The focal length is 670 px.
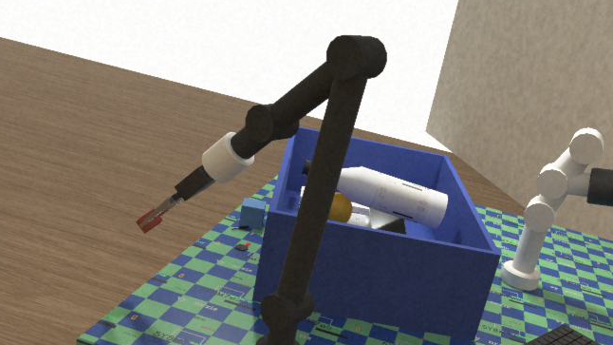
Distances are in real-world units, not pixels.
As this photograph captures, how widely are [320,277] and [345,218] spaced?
25.5 centimetres

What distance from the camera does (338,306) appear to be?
115.6 centimetres

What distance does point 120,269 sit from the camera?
2861mm

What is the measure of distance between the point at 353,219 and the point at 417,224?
0.927 ft

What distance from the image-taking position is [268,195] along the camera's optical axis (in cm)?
166.5

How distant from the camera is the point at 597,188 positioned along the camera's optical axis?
129.4 centimetres

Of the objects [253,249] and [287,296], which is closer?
[287,296]

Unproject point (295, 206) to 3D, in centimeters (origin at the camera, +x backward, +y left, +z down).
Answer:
(-161.7, 2.6, 8.3)

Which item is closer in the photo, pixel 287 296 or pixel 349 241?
pixel 287 296

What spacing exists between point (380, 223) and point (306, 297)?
1.597ft

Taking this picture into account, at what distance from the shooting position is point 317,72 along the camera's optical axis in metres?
0.86

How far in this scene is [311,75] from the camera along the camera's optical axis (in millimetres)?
873

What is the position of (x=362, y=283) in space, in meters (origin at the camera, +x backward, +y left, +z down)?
(-1.140, -0.097, 0.191)

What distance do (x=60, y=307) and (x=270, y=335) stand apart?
1.79 metres

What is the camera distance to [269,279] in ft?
3.76

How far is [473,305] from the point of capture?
1143 millimetres

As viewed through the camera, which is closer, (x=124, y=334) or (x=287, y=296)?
(x=287, y=296)

